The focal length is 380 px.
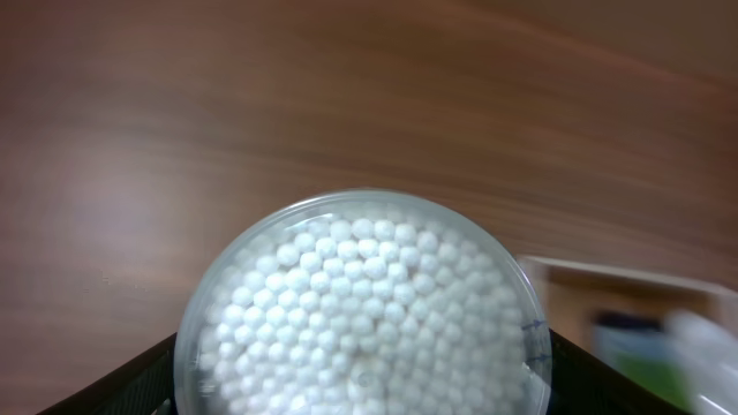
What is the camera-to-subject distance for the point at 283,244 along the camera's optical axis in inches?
3.07

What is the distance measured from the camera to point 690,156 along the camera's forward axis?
0.464 m

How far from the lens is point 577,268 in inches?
15.57

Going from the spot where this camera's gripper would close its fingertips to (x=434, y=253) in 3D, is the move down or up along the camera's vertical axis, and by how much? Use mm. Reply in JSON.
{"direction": "up", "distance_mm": 24}

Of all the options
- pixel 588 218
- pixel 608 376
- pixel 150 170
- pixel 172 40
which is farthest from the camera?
pixel 588 218

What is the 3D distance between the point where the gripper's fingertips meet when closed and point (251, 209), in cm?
27.3

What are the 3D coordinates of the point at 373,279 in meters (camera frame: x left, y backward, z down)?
(-0.001, -0.080, 0.015)

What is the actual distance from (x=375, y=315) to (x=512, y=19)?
48.9 centimetres

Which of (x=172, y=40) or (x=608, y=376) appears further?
(x=172, y=40)

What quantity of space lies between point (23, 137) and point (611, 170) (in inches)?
23.34

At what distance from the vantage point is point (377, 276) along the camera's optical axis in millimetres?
78

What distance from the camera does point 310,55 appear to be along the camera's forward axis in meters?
0.393

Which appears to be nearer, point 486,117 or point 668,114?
point 486,117

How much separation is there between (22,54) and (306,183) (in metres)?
0.279

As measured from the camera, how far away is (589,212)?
0.415 meters

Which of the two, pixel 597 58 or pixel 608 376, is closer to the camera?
pixel 608 376

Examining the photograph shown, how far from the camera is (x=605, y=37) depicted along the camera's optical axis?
467mm

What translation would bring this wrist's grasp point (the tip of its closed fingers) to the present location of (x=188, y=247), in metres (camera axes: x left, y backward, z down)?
(0.158, -0.230, 0.000)

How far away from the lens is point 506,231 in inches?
15.35

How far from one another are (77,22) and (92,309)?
269mm

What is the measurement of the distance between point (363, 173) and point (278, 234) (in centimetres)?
29.8

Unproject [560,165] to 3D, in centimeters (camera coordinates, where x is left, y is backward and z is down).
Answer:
(-21.6, -42.2, -4.9)

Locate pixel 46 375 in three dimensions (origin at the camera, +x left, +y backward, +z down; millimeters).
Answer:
(247, -283, 127)

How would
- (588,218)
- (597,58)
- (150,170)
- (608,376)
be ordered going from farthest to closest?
(597,58) > (588,218) > (150,170) > (608,376)

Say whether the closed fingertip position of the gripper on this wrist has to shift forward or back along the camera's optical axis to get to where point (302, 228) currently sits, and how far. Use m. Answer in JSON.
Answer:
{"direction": "back", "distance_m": 0.017}

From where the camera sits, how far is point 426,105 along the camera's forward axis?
15.99 inches

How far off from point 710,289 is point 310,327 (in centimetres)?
53.2
